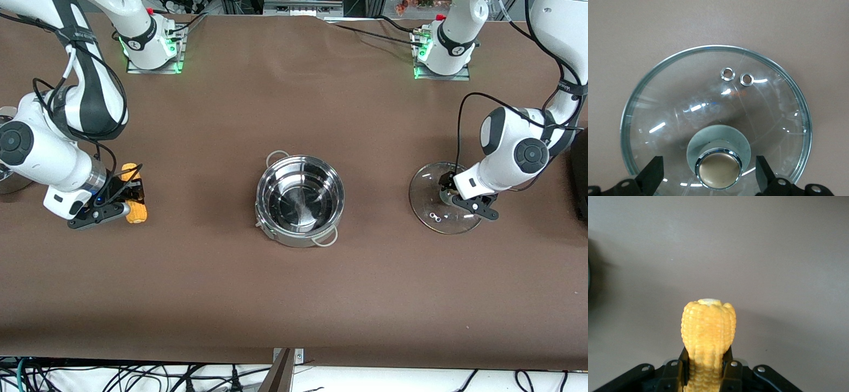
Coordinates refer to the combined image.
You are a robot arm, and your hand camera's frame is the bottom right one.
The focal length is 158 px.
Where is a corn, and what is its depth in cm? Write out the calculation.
Position in the image: (708, 330)
Edge pixels: (684, 345), (730, 345)
Apparent size = 730 - 684 = 46 px
Physical size ≈ 3.9 cm
Distance from the camera = focal length · physical size / apparent size = 158 · 3.9 / 46 = 13.4 cm
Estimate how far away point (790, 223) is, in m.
0.298
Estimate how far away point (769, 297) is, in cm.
32.0
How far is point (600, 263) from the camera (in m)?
0.351
